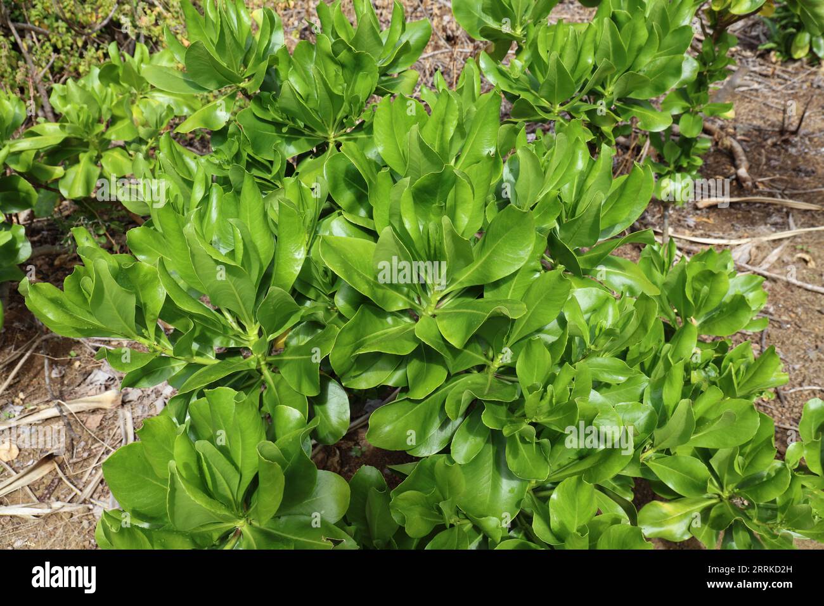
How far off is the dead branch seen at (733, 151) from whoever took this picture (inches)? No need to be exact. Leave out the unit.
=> 63
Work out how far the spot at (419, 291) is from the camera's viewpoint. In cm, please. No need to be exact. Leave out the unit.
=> 76
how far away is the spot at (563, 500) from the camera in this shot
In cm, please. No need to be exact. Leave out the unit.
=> 75
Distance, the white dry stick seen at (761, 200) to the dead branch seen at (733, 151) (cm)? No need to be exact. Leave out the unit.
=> 15
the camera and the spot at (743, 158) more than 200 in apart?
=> No
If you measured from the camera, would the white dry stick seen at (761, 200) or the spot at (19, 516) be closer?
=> spot at (19, 516)
